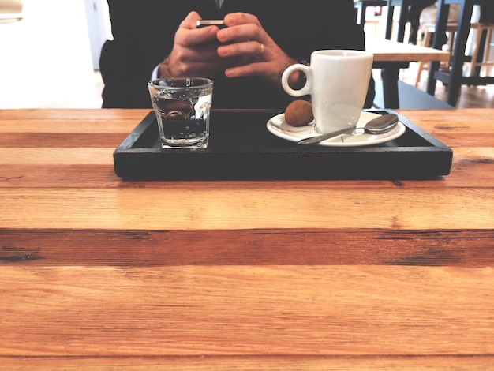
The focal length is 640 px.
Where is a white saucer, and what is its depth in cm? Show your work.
Location: (335, 141)
Endpoints: (267, 129), (400, 135)
Size in the image = sqrt((400 - 267)^2 + (135 - 129)^2) = 133 px
Actual size ≈ 14.5 cm
Depth = focal length * actual size / size in the image = 640 * 14.5 / 133 = 69.8 cm
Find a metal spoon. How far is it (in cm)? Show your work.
Location: (368, 129)
Endpoints: (297, 143), (397, 120)
Size in the image = sqrt((397 - 297)^2 + (143 - 120)^2) = 103 px
Actual size ≈ 11.1 cm
Depth = focal length * actual size / size in the image = 640 * 11.1 / 103 = 69.0 cm
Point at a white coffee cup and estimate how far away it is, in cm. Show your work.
Location: (334, 86)
Endpoints: (319, 131), (346, 50)
Size in the image = sqrt((346 - 319)^2 + (131 - 50)^2) = 85 px
Actual size ≈ 9.1 cm
Depth = focal length * actual size / size in the image = 640 * 9.1 / 85 = 68.5 cm
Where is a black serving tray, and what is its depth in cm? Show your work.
Location: (277, 155)
Endpoints: (116, 152), (450, 157)
Size in the image = sqrt((450 - 116)^2 + (157 - 152)^2) = 334 px
Actual size ≈ 33.2 cm
Depth = focal length * actual size / size in the image = 640 * 33.2 / 334 = 63.6 cm
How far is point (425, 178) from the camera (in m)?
0.645
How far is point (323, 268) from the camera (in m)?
0.500
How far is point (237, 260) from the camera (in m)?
0.510
